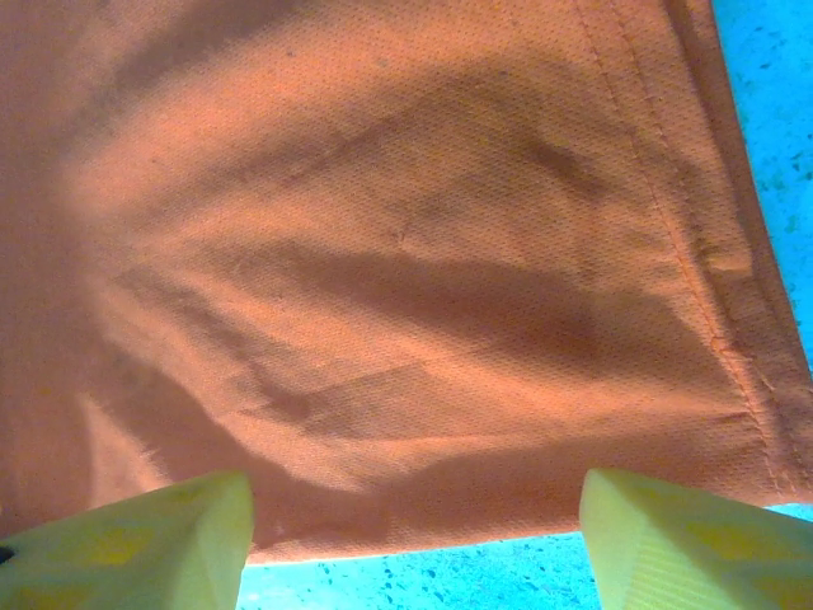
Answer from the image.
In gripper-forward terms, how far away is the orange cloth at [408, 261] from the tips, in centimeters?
6.9 centimeters
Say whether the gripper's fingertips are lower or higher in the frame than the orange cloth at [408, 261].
Lower
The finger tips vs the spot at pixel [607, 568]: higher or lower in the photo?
Higher
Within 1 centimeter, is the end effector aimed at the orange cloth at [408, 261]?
No
